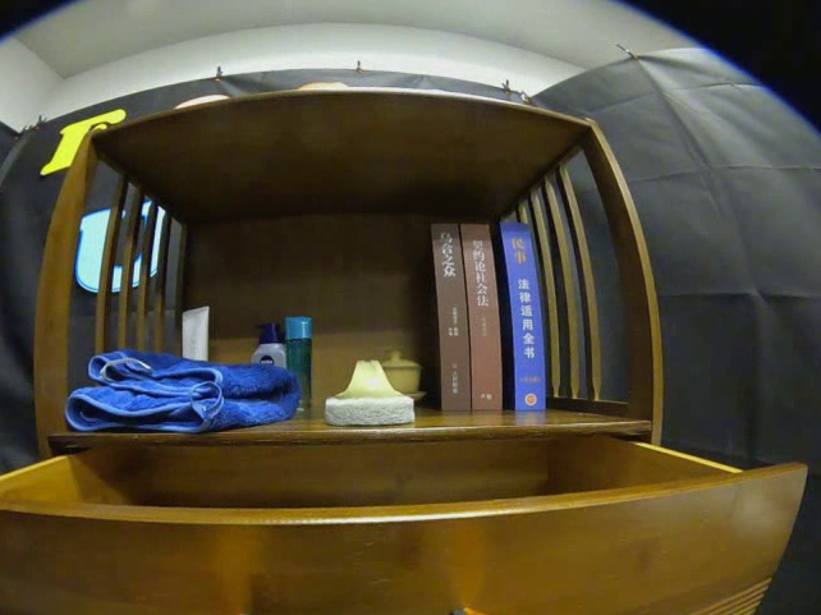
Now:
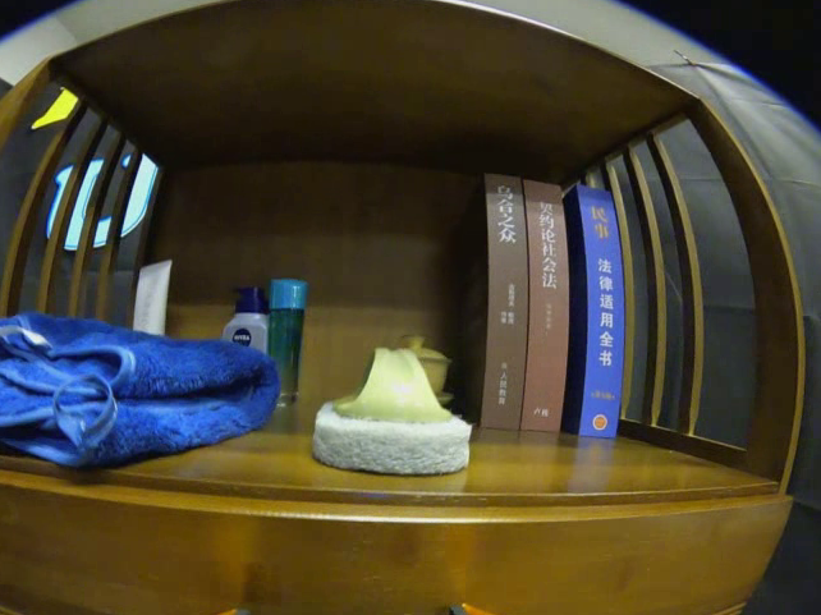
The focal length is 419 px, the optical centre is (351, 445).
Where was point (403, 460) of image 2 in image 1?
[373, 417]
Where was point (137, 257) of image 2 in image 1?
[178, 303]
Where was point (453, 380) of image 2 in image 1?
[425, 381]
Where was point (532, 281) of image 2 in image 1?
[470, 303]
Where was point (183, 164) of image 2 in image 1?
[202, 222]
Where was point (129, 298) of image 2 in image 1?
[177, 337]
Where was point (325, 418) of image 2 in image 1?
[330, 401]
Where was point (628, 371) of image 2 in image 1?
[551, 359]
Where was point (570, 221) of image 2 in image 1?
[497, 253]
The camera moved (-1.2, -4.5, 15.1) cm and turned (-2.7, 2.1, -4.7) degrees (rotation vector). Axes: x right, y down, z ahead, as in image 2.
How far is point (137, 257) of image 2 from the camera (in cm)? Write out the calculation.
Same point in image 1: (178, 303)
Lens distortion: too large to triangulate
Estimated depth: about 41.4 cm
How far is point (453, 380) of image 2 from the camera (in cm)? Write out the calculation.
Same point in image 1: (425, 381)
Lens distortion: too large to triangulate
Estimated depth: about 44.1 cm
